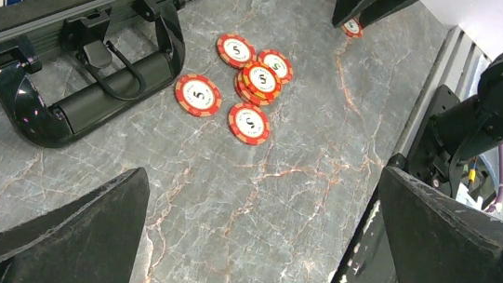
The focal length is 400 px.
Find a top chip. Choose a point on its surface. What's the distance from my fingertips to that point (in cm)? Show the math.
Where the fingertips would meet: at (263, 178), depth ≈ 14.9 cm
Top chip: at (236, 49), depth ≈ 37.4 cm
Ahead = object depth - fingertip depth = 37.4 - 14.9 = 22.5 cm
Right of the fingertips ≈ -2.8 cm
Down from the fingertips ≈ -9.1 cm
Straight-line distance = √(ahead² + right² + down²) = √(22.5² + (-2.8)² + (-9.1)²) = 24.4 cm
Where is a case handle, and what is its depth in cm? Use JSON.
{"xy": [52, 124], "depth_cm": 23.6}
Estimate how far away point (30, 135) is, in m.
0.230
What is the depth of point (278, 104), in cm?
37.6
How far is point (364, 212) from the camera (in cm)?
37.3
